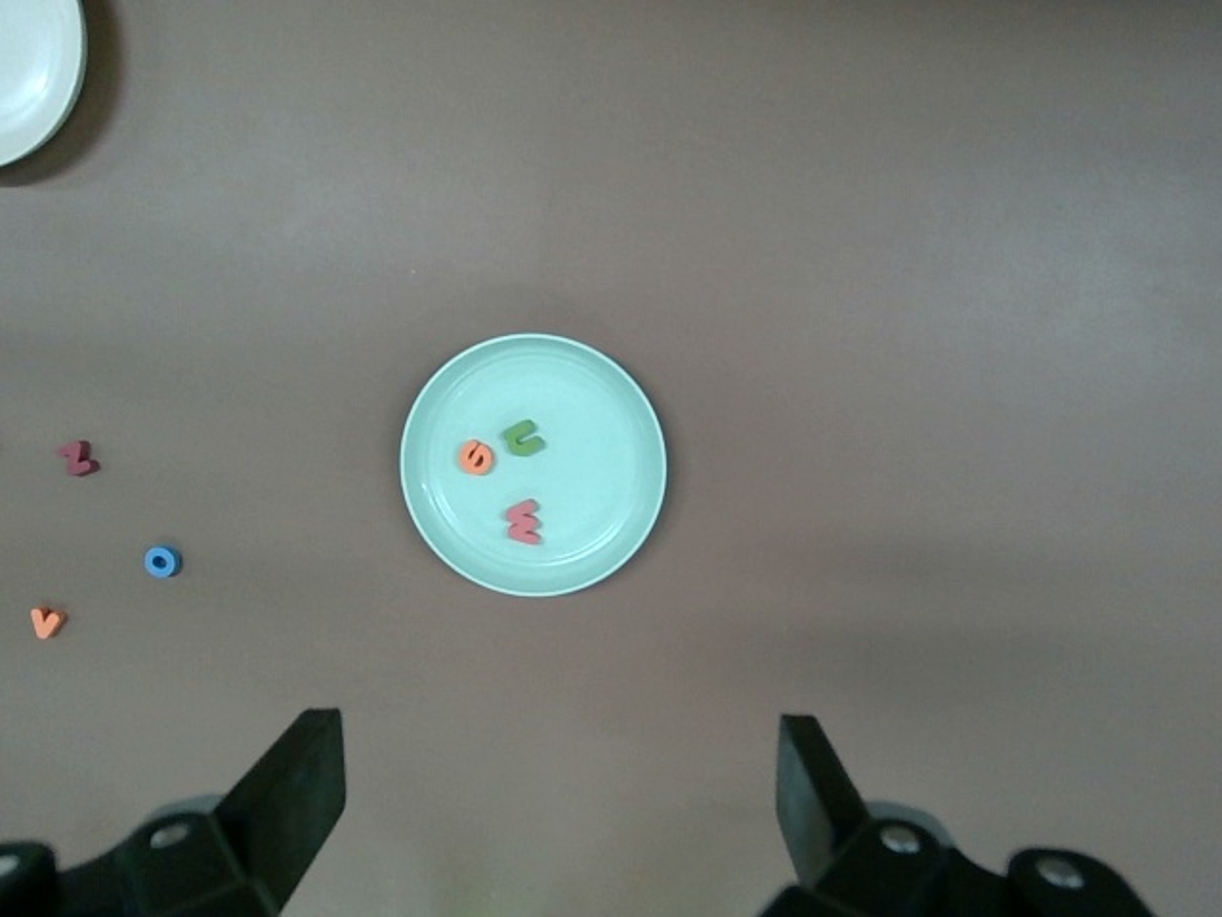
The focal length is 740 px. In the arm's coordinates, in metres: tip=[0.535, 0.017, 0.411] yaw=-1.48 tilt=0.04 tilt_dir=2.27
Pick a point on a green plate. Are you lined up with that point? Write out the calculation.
Green plate: at (596, 426)
Where the gripper would land: (613, 465)
Gap right in the picture: about -0.012 m
Gap up in the picture: about 0.030 m
Picture right, in the arm's axes = (cos(yaw), sin(yaw)) = (cos(-1.48), sin(-1.48)) = (0.091, -0.996)
Picture up, in the arm's axes = (-sin(yaw), cos(yaw)) = (0.996, 0.091)
Move = gap right * picture right + gap up * picture up = -0.012 * (0.091, -0.996) + 0.030 * (0.996, 0.091) = (0.029, 0.015) m
Target = tip + move = (0.535, 0.017) + (0.029, 0.015) = (0.564, 0.032) m
Length of the move = sqrt(0.029^2 + 0.015^2) = 0.033 m
Lined up (within 0.02 m)? 0.033 >= 0.02, so no
